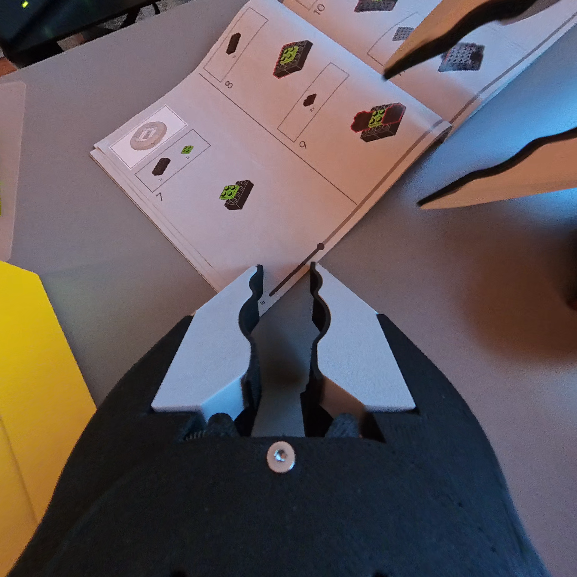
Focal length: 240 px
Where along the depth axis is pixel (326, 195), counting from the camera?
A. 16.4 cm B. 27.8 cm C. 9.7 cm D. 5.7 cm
A.
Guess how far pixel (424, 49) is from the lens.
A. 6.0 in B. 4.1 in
B.
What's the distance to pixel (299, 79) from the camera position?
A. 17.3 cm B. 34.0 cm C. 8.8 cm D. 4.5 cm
A.
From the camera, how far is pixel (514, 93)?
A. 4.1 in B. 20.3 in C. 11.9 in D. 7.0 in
D.
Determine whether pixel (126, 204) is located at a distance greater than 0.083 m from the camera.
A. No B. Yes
B.
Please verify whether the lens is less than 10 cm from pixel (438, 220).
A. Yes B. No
B.
